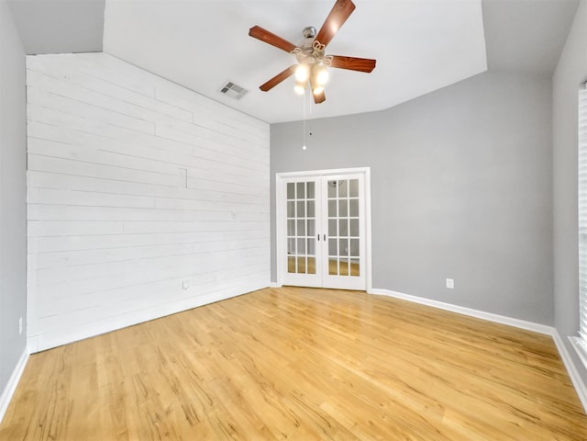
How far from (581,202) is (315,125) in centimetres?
353

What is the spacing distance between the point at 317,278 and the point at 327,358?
237 cm

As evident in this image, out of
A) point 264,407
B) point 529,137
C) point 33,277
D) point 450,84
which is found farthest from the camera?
point 450,84

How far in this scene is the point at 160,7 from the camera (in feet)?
7.34

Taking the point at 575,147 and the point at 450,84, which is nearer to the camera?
the point at 575,147

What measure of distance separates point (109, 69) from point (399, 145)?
12.9ft

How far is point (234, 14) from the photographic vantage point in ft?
7.47

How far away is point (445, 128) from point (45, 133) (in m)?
4.63

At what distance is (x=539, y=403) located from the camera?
5.49ft

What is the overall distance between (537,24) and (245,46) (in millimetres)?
2641

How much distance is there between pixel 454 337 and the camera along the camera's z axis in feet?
8.62

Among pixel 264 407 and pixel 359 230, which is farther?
pixel 359 230

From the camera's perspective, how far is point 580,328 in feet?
6.23

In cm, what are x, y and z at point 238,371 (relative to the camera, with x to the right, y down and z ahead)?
(-44, 122, 205)

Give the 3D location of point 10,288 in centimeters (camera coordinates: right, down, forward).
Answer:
(-211, 51, 189)

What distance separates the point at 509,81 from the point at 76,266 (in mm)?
5148

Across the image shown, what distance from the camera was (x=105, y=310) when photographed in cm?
276

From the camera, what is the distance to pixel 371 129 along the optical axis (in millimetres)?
4238

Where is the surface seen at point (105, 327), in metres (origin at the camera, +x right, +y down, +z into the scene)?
(-2.05, 1.16, 2.76)

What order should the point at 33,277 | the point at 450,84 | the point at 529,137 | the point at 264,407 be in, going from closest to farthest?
1. the point at 264,407
2. the point at 33,277
3. the point at 529,137
4. the point at 450,84

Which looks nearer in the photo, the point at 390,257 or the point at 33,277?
the point at 33,277

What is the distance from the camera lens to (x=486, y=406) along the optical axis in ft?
5.41

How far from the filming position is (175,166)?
341cm
